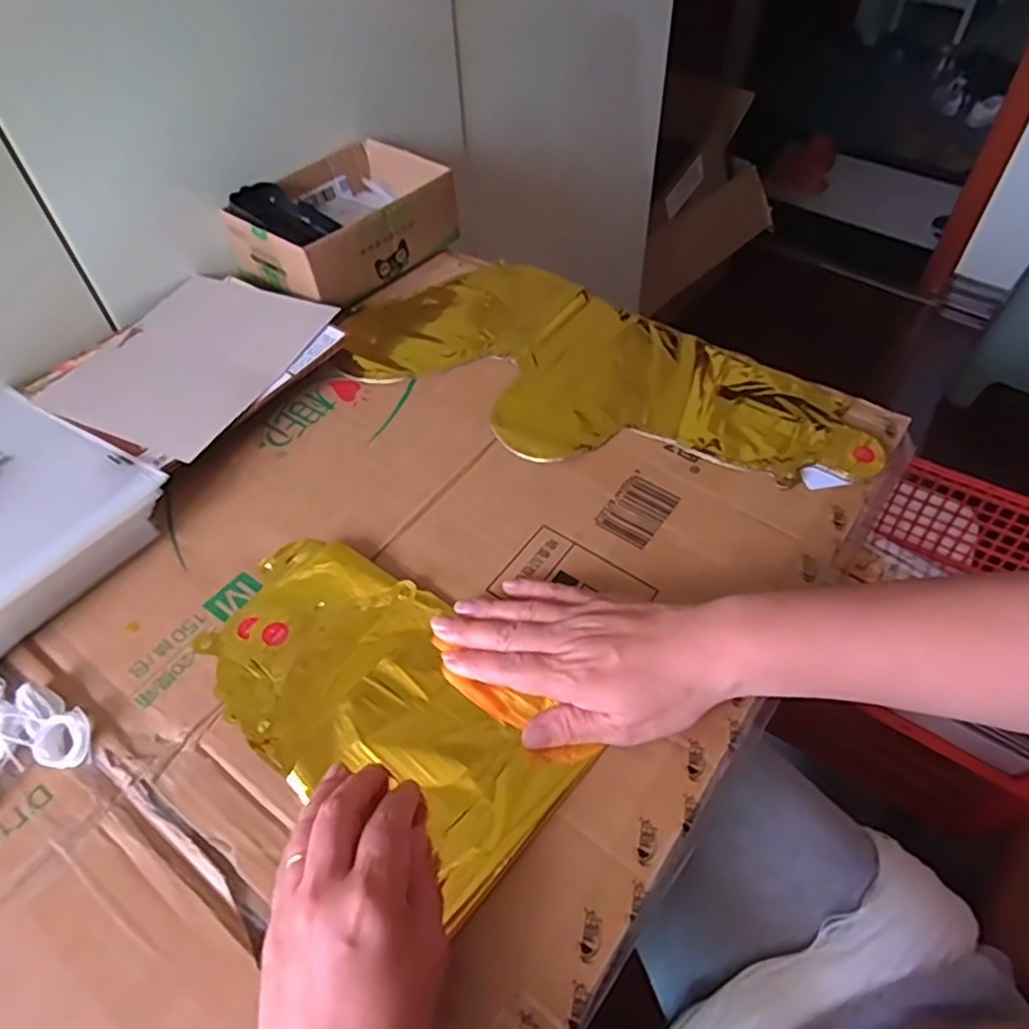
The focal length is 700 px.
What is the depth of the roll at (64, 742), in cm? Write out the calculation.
Edge pixels: (63, 712), (62, 770)
Real size ≈ 3.2 cm
Apparent size = √((63 − 62)² + (770 − 712)²) = 58 px
Distance from the camera = focal length × real size / apparent size = 700 × 3.2 / 58 = 38.6 cm
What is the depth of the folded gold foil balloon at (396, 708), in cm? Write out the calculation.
Edge pixels: (258, 567), (540, 825)
Real size ≈ 22.0 cm
Apparent size = √((540 − 258)² + (825 − 567)²) = 382 px
Distance from the camera = focal length × real size / apparent size = 700 × 22.0 / 382 = 40.3 cm
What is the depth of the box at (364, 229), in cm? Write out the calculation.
Edge pixels: (246, 274), (452, 171)
Real size ≈ 21.9 cm
Apparent size = √((452 − 246)² + (274 − 171)²) = 230 px
Distance from the camera = focal length × real size / apparent size = 700 × 21.9 / 230 = 66.7 cm
